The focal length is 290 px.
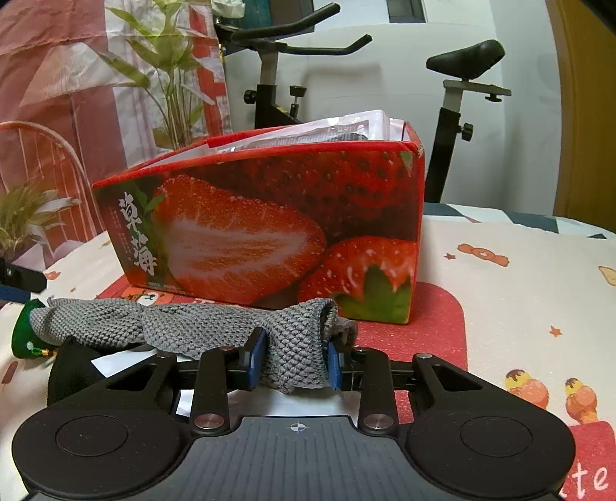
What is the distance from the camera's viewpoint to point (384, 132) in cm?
29.2

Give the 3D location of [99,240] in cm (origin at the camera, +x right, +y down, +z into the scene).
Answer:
(-38.1, -5.5, 46.2)

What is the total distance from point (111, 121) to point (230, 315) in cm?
56.8

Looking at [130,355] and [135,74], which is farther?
[135,74]

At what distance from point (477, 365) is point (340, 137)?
274 mm

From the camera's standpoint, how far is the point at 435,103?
81.8 cm

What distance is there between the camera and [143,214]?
225 millimetres

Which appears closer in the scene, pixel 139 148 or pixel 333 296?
pixel 333 296

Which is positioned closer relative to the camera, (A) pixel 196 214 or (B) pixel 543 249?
(A) pixel 196 214

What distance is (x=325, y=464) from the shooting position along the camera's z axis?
1.89 inches

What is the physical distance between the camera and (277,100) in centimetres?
100.9

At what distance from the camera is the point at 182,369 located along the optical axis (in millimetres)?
95

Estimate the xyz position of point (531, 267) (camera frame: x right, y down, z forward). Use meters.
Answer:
(0.239, -0.001, 0.221)

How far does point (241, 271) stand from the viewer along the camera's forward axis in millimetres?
219

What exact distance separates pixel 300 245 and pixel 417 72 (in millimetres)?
1009

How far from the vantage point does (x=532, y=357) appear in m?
0.141
